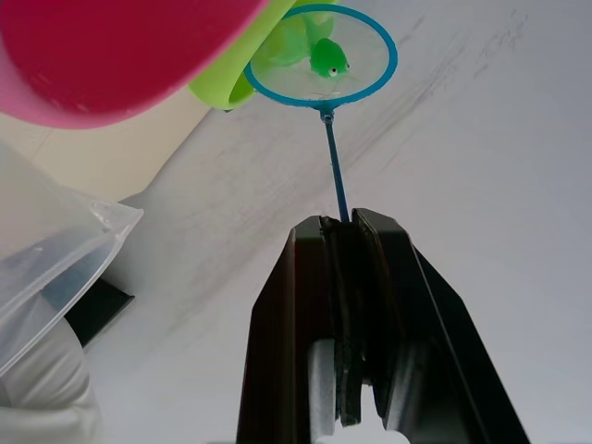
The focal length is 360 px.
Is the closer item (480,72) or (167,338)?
(480,72)

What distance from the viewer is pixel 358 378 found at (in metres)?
0.067

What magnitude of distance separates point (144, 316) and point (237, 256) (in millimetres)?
288

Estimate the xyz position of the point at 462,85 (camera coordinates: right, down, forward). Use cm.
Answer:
(27.9, -22.3, 59.9)

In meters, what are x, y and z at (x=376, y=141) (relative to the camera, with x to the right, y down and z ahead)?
(0.146, -0.139, 0.652)

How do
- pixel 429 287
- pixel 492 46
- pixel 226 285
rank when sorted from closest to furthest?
pixel 429 287
pixel 492 46
pixel 226 285

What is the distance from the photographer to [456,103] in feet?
1.993

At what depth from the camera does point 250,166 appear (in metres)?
0.736

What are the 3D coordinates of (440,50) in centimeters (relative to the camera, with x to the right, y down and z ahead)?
(24.1, -28.0, 59.5)

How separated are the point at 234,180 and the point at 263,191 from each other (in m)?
0.065

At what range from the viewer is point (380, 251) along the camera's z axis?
2.68 inches

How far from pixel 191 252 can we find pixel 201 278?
6.2cm

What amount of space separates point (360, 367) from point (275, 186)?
67.6cm

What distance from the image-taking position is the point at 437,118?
62.0 cm

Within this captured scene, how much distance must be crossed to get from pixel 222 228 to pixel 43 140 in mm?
451

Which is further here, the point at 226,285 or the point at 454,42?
the point at 226,285

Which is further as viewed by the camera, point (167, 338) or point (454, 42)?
point (167, 338)

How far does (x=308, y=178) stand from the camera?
0.713m

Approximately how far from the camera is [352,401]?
6.9 cm

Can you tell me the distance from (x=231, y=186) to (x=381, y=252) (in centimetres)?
70.7

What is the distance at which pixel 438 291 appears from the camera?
64mm

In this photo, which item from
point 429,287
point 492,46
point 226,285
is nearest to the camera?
point 429,287

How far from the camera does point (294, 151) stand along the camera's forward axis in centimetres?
70.8
